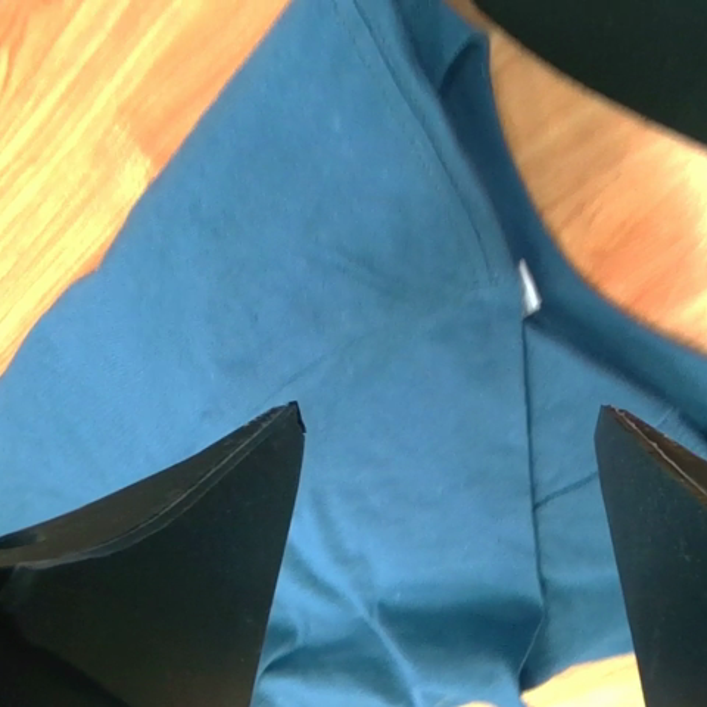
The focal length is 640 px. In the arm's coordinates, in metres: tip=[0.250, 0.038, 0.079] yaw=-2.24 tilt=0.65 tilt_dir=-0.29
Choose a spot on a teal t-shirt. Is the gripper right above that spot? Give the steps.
Teal t-shirt: at (330, 265)
Where the gripper would land: (495, 358)
Gap right in the picture ≈ -0.059 m
Gap up in the picture ≈ 0.026 m
Picture right, in the arm's axes = (cos(yaw), sin(yaw)) = (cos(-2.24), sin(-2.24)) = (-0.620, -0.784)
Picture up, in the arm's axes = (-sin(yaw), cos(yaw)) = (0.784, -0.620)
Move = gap right * picture right + gap up * picture up = -0.059 * (-0.620, -0.784) + 0.026 * (0.784, -0.620) = (0.057, 0.030) m
New position = tip + move = (0.250, 0.038) + (0.057, 0.030) = (0.307, 0.068) m
Distance to move = sqrt(0.057^2 + 0.030^2) = 0.064 m
Lined up (within 0.02 m)? 0.064 >= 0.02, so no
